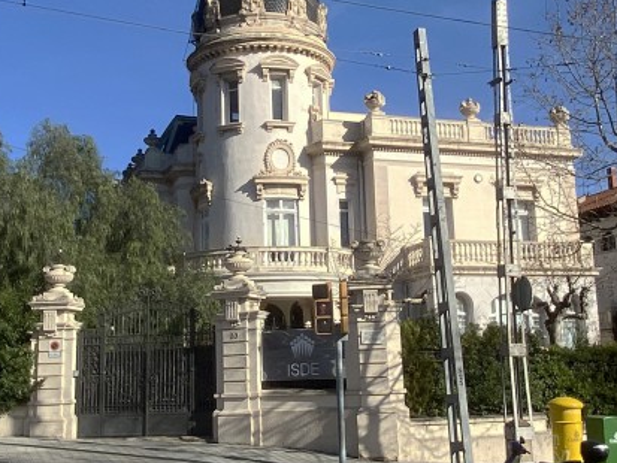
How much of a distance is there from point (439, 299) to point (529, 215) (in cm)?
2150

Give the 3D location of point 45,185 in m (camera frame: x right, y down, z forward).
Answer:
(-8.17, -1.42, 27.20)

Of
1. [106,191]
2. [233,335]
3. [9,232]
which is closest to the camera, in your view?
[233,335]

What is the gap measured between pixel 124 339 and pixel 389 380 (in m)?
6.35

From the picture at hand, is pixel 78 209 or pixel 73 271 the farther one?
pixel 78 209

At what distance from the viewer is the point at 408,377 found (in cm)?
1842

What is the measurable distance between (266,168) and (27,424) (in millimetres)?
16644

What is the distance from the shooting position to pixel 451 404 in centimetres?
1424

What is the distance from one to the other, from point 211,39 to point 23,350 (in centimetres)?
1860

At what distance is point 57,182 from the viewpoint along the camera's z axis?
29.2 m

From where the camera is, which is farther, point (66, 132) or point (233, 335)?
point (66, 132)

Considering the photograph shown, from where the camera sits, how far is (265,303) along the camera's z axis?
108 feet

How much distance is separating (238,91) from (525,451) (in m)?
24.5

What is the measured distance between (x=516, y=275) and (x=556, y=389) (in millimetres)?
5267

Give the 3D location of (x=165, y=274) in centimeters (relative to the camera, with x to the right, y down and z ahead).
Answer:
(-450, 133, 2759)

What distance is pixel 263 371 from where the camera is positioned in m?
19.3

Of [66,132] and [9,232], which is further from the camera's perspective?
[66,132]

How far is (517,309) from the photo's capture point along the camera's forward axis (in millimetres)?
15449

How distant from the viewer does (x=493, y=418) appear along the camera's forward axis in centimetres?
1891

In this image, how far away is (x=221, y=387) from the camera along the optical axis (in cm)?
1935

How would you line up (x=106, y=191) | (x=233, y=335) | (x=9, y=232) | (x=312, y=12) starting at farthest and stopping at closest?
(x=312, y=12) → (x=106, y=191) → (x=9, y=232) → (x=233, y=335)

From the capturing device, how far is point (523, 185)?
3143 centimetres

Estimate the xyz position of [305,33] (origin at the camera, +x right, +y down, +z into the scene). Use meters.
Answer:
(-0.12, -8.11, 35.58)
